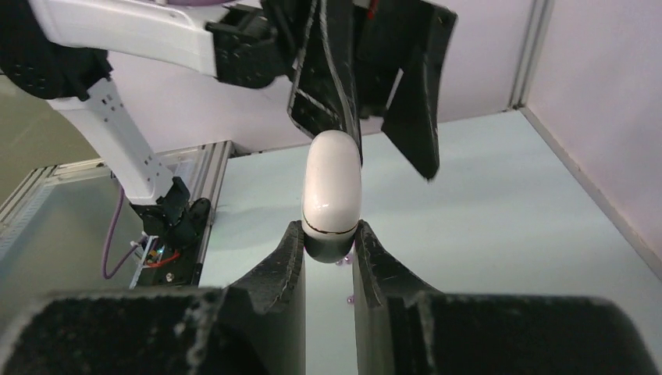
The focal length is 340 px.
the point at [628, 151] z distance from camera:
0.527 m
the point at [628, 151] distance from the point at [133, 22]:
0.698 m
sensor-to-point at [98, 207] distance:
0.781 m
